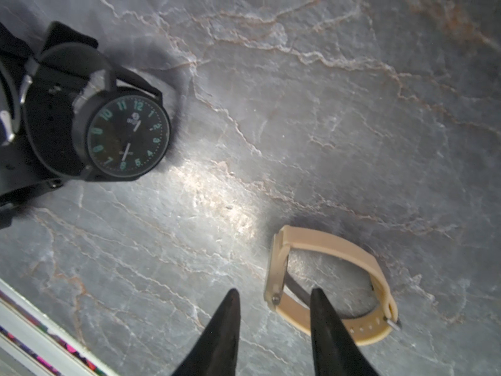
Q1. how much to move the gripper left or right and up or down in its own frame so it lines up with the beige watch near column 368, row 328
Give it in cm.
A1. 5.5 to the right, 3.8 down

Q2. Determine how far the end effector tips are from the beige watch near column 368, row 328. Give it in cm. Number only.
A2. 6.8

